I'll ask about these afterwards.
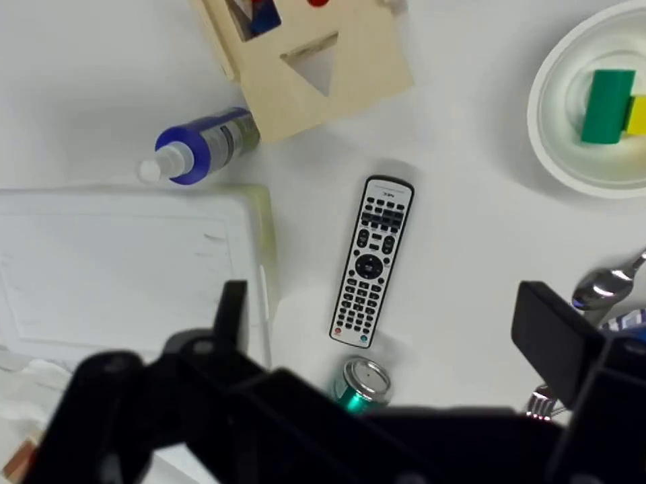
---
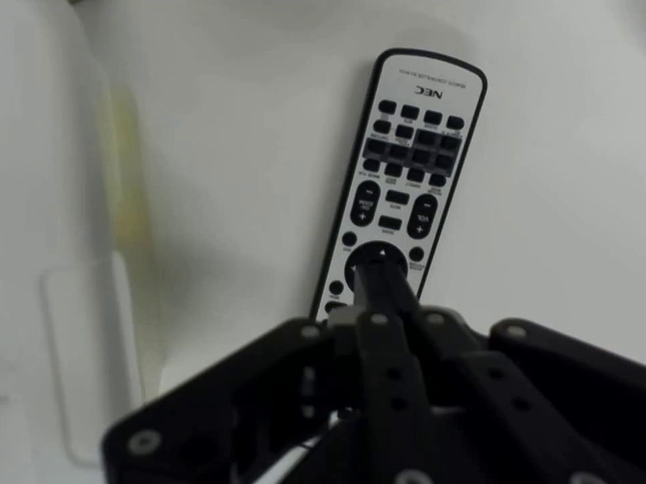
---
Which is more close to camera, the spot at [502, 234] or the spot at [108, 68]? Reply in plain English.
That would be the spot at [108, 68].
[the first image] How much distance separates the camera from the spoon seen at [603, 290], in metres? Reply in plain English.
Estimated at 0.520 m.
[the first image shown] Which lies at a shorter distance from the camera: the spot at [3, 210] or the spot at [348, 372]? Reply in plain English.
That's the spot at [3, 210].
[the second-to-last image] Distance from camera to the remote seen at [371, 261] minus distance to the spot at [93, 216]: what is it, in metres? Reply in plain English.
Around 0.077 m deeper.
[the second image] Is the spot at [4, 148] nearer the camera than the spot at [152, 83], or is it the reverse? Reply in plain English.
The spot at [4, 148] is the nearer one.
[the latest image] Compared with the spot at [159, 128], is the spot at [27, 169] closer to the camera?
yes
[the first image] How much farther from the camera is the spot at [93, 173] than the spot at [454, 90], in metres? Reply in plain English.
0.109 m.
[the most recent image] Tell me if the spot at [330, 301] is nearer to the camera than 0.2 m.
no
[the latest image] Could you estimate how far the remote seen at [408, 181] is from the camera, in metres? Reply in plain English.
0.234 m from the camera.
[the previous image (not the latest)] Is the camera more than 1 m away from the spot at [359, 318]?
no
